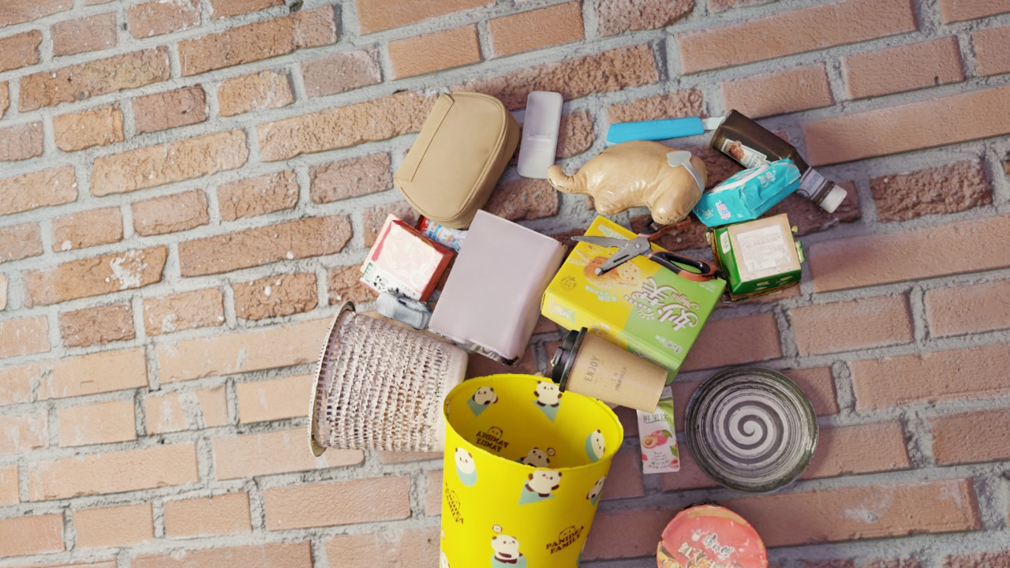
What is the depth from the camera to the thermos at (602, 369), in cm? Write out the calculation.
Edge pixels: (556, 349), (658, 402)
Real size across the view ≈ 15.1 cm
Apparent size = √((658 - 556)² + (402 - 349)²) = 115 px
Focal length ≈ 720 px
Distance = focal length × real size / apparent size = 720 × 15.1 / 115 = 94.5 cm
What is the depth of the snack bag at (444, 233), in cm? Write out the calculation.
Edge pixels: (416, 226), (463, 241)
Real size across the view ≈ 7.8 cm
Apparent size = √((463 - 416)² + (241 - 226)²) = 49 px
Distance = focal length × real size / apparent size = 720 × 7.8 / 49 = 114.6 cm
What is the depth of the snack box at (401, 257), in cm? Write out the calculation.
Edge pixels: (371, 247), (436, 284)
Real size across the view ≈ 11.7 cm
Apparent size = √((436 - 371)² + (284 - 247)²) = 75 px
Distance = focal length × real size / apparent size = 720 × 11.7 / 75 = 112.3 cm
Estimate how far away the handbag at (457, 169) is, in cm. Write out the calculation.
Edge pixels: (493, 96), (424, 217)
Real size across the view ≈ 21.2 cm
Apparent size = √((493 - 424)² + (217 - 96)²) = 139 px
Distance = focal length × real size / apparent size = 720 × 21.2 / 139 = 109.8 cm
